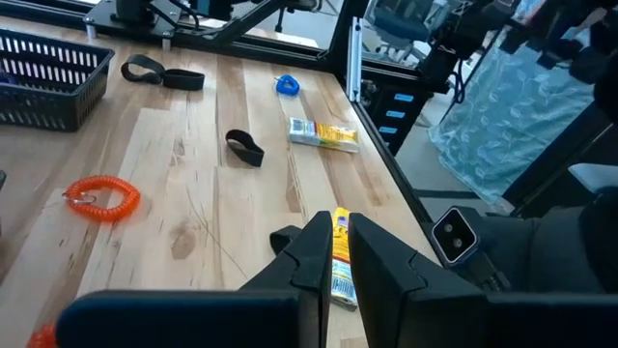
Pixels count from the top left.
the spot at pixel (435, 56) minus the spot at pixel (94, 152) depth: 350 mm
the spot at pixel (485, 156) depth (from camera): 1953 mm
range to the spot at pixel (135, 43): 505 mm
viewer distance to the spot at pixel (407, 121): 730 mm
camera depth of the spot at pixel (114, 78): 415 mm
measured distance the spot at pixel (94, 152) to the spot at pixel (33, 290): 148 mm
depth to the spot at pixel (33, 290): 206 mm
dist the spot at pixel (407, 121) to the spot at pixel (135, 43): 564 mm
